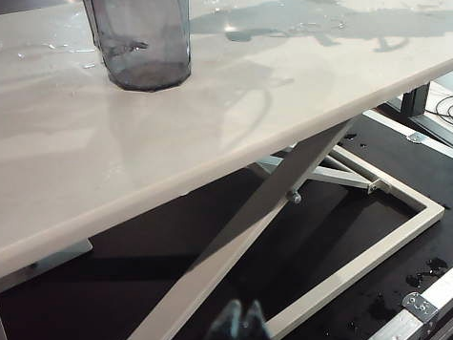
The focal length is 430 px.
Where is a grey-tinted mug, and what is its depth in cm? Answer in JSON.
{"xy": [139, 16], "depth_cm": 32.5}
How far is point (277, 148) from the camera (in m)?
0.310
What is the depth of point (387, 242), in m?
0.623
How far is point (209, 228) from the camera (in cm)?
64.1
